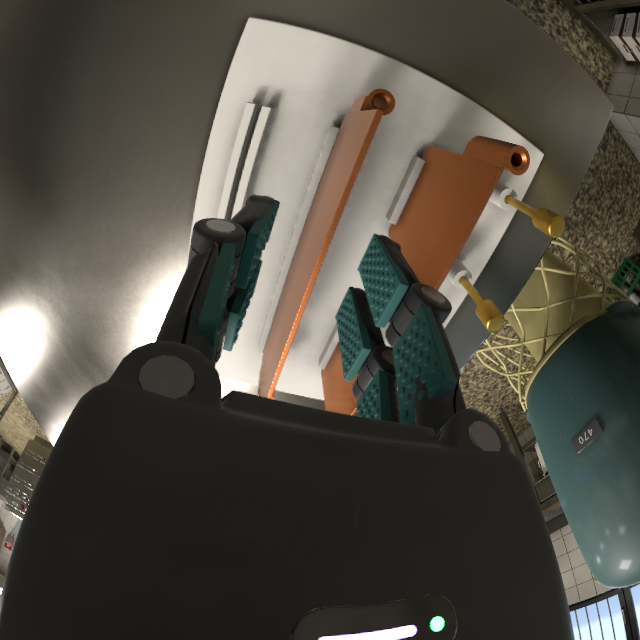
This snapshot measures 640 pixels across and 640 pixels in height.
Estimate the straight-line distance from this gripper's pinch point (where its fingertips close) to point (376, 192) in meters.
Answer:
0.110

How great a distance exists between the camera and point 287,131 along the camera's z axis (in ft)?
0.560

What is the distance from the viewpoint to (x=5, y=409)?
155.9cm

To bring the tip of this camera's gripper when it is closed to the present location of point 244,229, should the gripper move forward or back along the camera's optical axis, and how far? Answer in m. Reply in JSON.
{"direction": "back", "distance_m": 0.036}

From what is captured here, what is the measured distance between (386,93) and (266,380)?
19.9cm

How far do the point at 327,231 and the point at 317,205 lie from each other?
55 millimetres

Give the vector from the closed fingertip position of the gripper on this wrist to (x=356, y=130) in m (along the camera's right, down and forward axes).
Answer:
(0.022, -0.073, -0.006)

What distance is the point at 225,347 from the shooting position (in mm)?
113

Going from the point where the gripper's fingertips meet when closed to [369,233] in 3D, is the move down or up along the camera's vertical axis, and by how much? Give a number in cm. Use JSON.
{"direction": "up", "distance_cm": 4.8}

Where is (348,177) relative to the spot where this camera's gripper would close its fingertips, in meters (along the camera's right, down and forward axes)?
(0.016, -0.043, -0.012)

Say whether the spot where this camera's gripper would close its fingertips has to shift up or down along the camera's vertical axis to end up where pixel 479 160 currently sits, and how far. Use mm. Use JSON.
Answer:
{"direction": "up", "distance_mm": 63}

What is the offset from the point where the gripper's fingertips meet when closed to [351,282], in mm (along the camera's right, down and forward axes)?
(30, -14, 113)

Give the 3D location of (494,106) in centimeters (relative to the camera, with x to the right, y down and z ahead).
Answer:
(13.1, -16.0, 15.9)

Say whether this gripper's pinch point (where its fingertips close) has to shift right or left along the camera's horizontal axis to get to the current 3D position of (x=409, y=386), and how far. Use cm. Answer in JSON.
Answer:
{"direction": "right", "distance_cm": 2.8}

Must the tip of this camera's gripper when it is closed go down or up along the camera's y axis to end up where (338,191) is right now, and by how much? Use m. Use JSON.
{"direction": "up", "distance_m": 0.041}

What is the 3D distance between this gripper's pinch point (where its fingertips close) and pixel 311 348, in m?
0.161

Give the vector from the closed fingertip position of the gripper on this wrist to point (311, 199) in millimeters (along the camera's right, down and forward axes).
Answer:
(-1, -63, 61)

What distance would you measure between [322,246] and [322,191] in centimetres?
5.8

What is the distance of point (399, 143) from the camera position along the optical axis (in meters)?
0.175

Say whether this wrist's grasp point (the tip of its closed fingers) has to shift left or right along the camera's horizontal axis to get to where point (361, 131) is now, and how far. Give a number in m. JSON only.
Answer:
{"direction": "right", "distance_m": 0.022}
